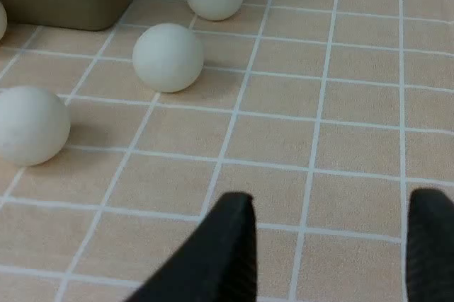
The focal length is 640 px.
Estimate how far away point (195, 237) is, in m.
0.10
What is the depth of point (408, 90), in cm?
39.8
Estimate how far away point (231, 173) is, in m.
0.33
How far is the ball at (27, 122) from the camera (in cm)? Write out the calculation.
Physical span ≈ 3.8 cm
Opposite edges: (8, 160), (44, 89)
Span in pixels = √((44 − 8)² + (160 − 89)²) = 80 px
Distance from the camera = focal length × physical span / span in pixels = 640 × 3.8 / 80 = 30.4 cm
